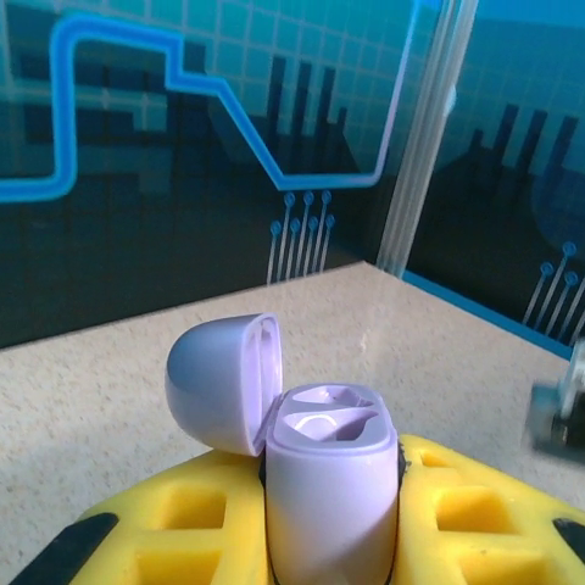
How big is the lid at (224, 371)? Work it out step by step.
Actual span ≈ 2.2 cm
Endpoints: (224, 318), (224, 450)
Span in the image = 450 - 318 = 132 px
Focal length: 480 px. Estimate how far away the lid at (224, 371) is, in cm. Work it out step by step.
Distance = focal length · actual span / span in the image = 480 · 2.2 / 132 = 8.0 cm
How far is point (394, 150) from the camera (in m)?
0.769
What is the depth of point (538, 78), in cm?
66.3
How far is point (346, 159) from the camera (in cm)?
69.5
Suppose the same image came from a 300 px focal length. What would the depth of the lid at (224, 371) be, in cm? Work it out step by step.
Distance = focal length · actual span / span in the image = 300 · 2.2 / 132 = 5.0 cm
